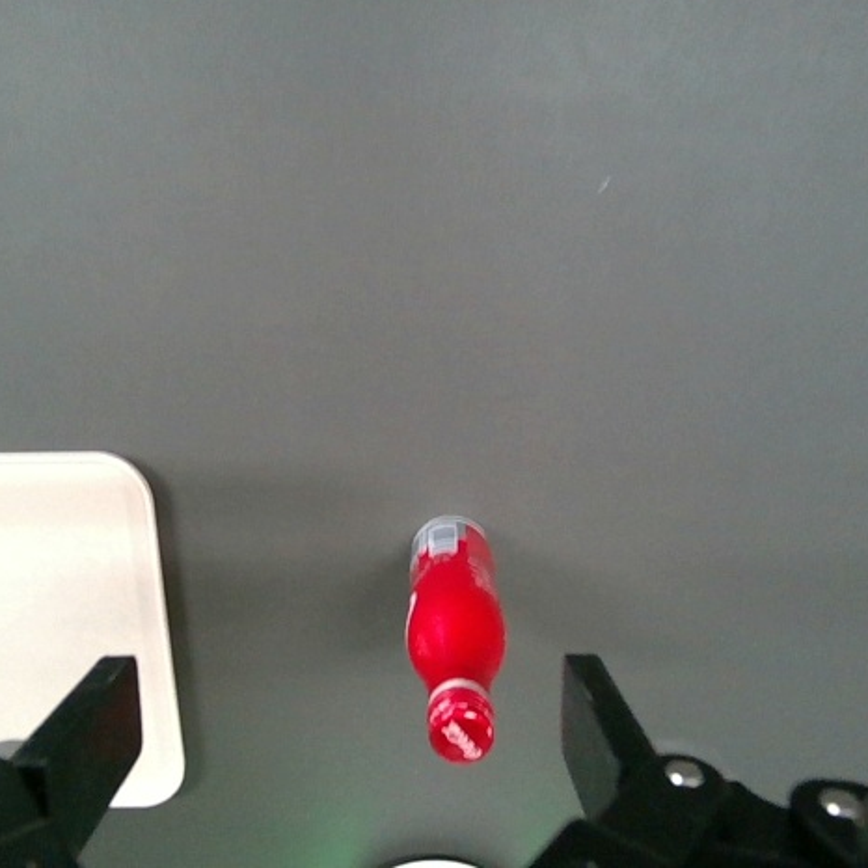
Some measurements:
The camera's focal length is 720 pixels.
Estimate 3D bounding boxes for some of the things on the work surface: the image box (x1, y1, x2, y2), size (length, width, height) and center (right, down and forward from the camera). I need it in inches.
- red bottle: [406, 516, 505, 762], [1.8, 1.7, 7.1], [0.4, 3.5, 15.2] in

